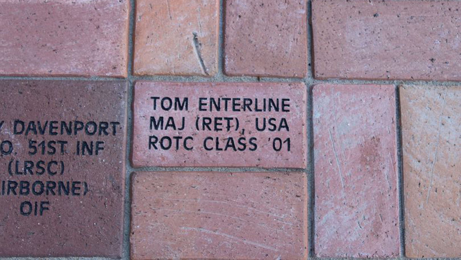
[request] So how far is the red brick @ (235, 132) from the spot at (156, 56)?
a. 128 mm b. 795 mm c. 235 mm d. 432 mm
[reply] a
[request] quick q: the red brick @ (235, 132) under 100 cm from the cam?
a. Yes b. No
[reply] a
